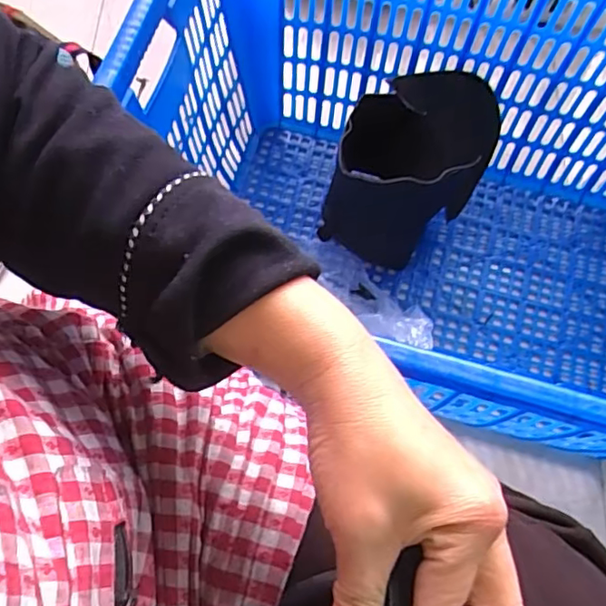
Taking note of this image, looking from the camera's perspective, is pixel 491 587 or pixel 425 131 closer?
pixel 491 587

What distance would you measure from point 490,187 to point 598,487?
47.3 cm

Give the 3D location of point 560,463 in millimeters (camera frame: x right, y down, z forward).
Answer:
(353, 220, 809)

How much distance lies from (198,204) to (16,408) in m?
0.121

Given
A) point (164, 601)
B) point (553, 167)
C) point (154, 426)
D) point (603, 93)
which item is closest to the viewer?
point (164, 601)

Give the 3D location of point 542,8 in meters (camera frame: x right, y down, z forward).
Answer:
(0.285, -0.349, 0.700)

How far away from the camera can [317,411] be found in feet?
0.813

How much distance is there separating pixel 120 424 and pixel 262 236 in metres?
0.165

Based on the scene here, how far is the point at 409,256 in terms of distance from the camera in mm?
890

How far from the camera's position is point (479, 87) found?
32.81 inches

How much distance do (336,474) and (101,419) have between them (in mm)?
148

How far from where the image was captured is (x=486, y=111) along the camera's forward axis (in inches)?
33.45

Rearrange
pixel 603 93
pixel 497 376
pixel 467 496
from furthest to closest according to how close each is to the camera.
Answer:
pixel 603 93
pixel 497 376
pixel 467 496

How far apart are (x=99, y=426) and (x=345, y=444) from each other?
0.148 metres

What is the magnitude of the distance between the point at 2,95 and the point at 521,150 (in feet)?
2.705

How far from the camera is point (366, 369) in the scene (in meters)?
0.248

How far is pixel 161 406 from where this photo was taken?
357 mm

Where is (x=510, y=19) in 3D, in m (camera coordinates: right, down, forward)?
(0.256, -0.350, 0.729)

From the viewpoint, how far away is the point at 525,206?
94.8 cm

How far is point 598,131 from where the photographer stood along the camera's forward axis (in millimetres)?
846

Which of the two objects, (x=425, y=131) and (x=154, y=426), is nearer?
(x=154, y=426)

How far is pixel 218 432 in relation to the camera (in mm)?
361

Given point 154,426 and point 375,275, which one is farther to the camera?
point 375,275
